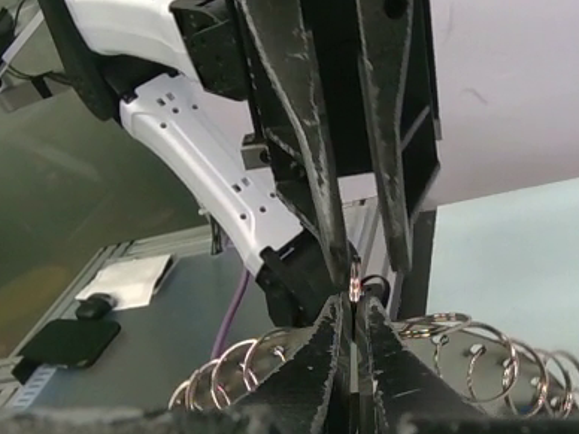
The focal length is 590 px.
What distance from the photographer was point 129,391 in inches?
27.39

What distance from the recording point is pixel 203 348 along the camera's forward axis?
70.7 centimetres

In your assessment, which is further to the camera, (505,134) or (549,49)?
(505,134)

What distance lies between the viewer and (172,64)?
0.42 m

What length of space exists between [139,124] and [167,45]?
0.461ft

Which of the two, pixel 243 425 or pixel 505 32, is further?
pixel 505 32

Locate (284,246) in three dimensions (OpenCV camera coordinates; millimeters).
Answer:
(-4, 26, 516)

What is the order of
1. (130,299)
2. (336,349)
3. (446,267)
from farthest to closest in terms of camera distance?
(130,299) → (446,267) → (336,349)

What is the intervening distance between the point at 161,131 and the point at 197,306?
326mm

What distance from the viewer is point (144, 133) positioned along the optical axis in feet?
1.78

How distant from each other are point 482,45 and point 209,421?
72.7 cm

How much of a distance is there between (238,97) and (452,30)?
1.457ft

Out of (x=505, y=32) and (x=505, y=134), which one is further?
(x=505, y=134)

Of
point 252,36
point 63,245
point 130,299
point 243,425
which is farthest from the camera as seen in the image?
point 63,245

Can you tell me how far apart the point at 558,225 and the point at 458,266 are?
0.12 metres

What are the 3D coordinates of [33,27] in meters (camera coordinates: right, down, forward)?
(-0.294, -0.219, 0.720)

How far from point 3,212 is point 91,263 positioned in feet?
1.43

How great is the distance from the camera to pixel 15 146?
1.37 metres

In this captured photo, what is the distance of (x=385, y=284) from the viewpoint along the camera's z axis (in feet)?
2.00

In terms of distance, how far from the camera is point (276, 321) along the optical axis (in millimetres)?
536

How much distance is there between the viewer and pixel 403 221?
0.522ft

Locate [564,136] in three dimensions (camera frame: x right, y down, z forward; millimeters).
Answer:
(353, -104, 717)

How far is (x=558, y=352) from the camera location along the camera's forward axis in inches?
18.16
